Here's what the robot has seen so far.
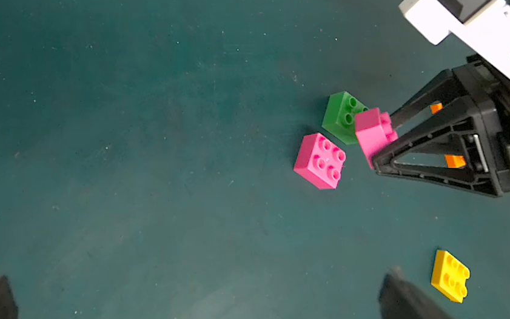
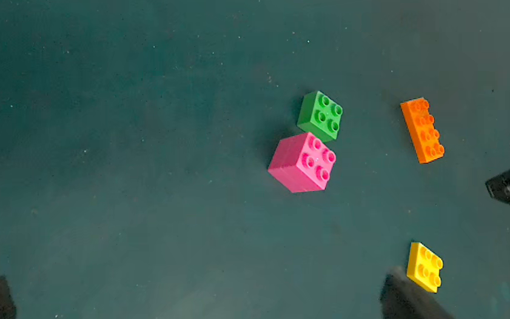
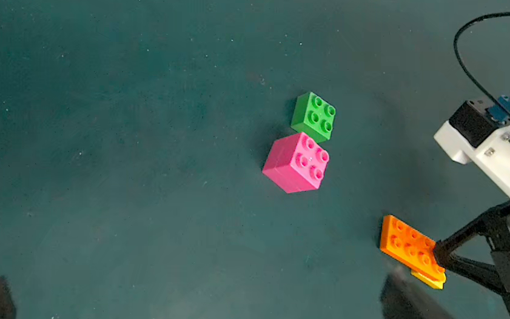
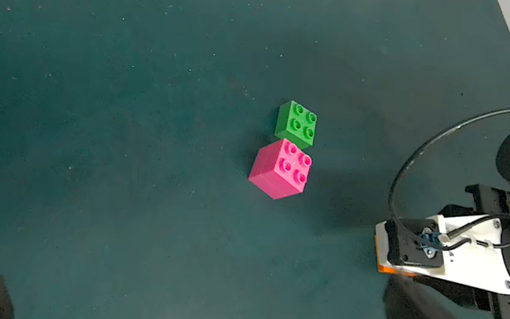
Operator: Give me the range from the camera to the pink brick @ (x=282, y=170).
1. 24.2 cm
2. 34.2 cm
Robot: 2.
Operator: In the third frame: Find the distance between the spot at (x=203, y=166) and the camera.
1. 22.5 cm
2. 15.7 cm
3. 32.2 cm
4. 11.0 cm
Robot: 3.
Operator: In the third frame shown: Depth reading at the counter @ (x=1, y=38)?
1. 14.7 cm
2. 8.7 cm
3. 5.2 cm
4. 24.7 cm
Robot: 4.
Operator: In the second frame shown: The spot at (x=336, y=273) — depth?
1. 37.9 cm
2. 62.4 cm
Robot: 1.
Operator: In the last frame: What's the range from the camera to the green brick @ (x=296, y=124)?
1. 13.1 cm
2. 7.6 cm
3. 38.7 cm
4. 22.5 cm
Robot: 3.
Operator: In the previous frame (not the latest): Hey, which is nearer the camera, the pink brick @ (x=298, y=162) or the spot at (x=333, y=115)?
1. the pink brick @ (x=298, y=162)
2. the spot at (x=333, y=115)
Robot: 1.
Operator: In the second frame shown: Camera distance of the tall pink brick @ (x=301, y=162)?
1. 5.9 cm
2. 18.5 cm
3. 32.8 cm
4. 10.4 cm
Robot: 3.
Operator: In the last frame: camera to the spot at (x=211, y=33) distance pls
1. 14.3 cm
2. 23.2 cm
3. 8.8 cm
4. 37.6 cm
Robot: 4.
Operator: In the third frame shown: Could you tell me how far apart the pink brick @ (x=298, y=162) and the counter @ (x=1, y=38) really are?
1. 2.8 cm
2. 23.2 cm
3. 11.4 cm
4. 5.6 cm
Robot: 2.
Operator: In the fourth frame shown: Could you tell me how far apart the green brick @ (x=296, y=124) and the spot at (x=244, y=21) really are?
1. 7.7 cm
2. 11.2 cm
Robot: 2.
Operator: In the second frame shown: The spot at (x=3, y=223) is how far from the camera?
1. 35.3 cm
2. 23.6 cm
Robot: 2.
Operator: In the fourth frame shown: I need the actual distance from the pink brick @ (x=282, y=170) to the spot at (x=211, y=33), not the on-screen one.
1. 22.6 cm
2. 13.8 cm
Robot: 2.
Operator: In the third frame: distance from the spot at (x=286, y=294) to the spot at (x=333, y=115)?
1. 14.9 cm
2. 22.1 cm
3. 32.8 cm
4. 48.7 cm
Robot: 1.
